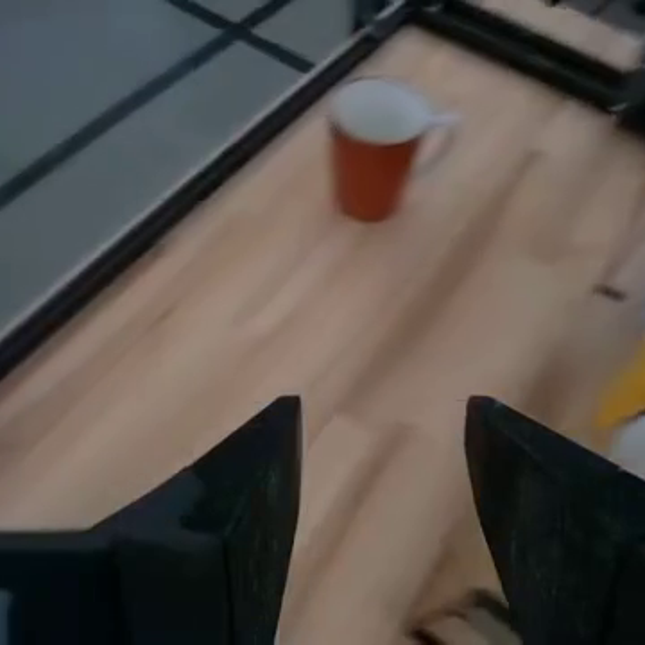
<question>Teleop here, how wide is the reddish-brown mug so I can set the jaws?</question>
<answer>94 mm</answer>
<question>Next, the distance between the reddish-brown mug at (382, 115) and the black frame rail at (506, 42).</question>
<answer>359 mm</answer>
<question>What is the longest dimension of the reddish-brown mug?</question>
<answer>135 mm</answer>
